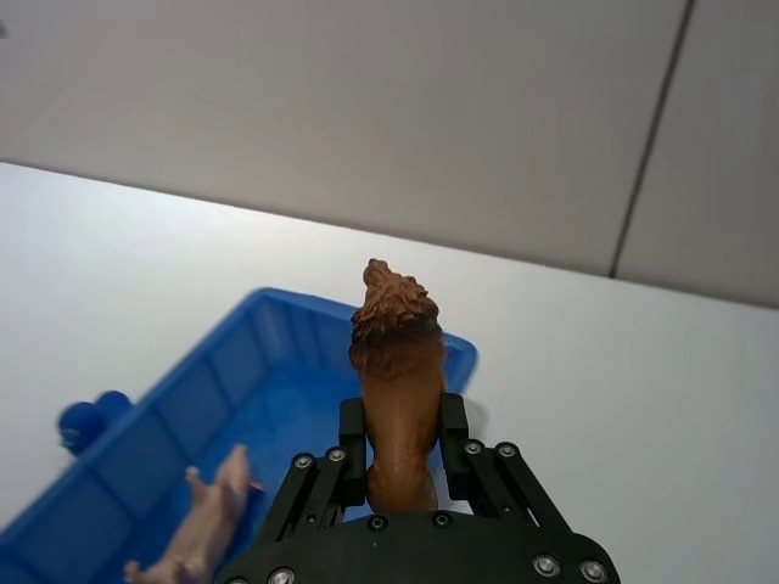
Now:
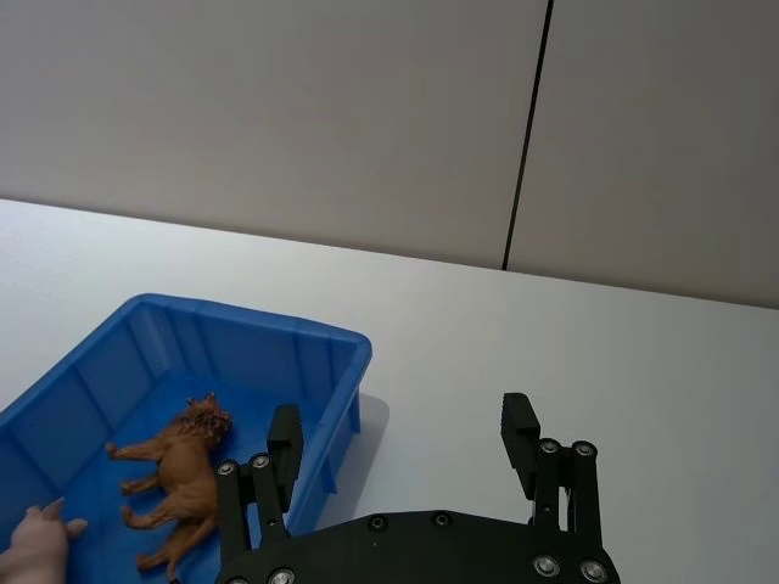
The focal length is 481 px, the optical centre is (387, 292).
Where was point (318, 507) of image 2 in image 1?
hidden
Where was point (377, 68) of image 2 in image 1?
[494, 69]
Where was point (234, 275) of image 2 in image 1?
[340, 269]
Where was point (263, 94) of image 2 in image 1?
[377, 95]
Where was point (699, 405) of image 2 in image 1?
out of view
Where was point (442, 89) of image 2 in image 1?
[561, 90]
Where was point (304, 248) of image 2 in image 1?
[408, 246]
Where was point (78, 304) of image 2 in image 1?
[203, 290]
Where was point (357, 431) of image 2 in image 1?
hidden
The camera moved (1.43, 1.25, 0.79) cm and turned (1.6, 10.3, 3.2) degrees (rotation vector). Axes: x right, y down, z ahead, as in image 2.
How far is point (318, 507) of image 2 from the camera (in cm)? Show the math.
Same point in image 1: hidden, so can't triangulate
Depth ≈ 27.9 cm
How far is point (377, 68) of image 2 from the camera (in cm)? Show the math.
Same point in image 1: (494, 69)
Lens distortion: small
Corrected for the turn = (494, 69) rotated by (-1.6, -10.3, -3.2) degrees = (393, 87)
Disparity in y = 87 - 68 = 19 px
Pixels from centre = 87 - 292 = -205 px
Depth = (focal length × move down - pixels from centre × move ahead) / disparity = (481 × 1.25 - (-205) × 0.79) / 19 = (601.25 - (-161.95)) / 19 = 763.2 / 19 = 40.2 cm
